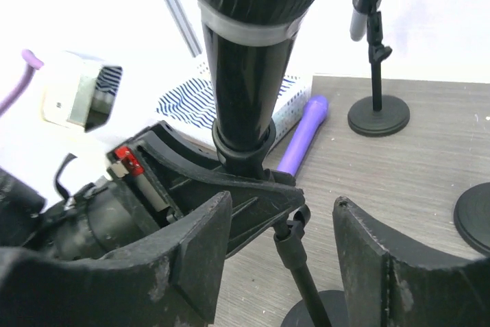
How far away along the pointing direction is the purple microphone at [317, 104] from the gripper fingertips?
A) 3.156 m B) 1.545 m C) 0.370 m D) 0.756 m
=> C)
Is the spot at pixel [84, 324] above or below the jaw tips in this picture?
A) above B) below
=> B)
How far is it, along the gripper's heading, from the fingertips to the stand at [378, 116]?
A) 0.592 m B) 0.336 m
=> B)
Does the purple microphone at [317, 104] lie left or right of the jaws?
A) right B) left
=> A)
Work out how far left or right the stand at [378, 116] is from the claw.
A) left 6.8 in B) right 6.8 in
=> B)
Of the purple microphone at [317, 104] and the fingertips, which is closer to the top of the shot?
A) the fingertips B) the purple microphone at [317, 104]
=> B)
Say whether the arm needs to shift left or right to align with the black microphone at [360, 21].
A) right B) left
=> A)
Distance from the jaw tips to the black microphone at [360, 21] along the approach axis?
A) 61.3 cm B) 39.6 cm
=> B)
